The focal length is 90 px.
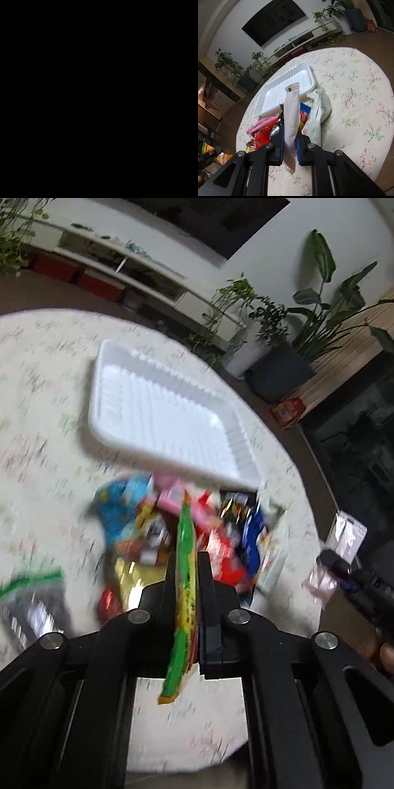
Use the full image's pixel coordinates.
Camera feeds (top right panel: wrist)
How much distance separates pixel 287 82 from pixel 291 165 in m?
0.365

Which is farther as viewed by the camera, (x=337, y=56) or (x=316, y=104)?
(x=337, y=56)

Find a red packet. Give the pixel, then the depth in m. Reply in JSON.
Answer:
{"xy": [263, 134], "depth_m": 0.206}

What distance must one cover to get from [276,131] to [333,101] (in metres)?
0.152

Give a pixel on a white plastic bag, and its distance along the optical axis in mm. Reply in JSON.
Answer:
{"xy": [317, 111], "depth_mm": 167}

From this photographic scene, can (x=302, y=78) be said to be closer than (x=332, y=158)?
No

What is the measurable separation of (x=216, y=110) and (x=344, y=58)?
15.625 feet

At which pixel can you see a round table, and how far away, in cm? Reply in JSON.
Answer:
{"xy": [364, 105], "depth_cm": 15.0}

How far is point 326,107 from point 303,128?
64 millimetres

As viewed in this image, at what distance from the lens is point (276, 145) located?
0.242 feet

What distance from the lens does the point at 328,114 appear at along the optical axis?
185mm

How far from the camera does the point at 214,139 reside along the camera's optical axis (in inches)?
97.59

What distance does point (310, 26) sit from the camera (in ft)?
5.326

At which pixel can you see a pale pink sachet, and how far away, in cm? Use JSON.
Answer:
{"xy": [291, 120], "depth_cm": 9.1}

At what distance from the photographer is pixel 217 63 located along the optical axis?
5.413 ft

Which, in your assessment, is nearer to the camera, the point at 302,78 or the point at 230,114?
the point at 302,78

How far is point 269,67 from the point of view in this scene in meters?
1.985

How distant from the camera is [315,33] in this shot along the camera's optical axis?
5.125 feet

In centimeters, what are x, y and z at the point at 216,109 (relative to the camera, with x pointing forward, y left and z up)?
(298.4, 348.2, -41.6)

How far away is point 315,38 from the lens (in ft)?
5.444

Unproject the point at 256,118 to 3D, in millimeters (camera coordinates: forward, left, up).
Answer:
(398, 187, -94)
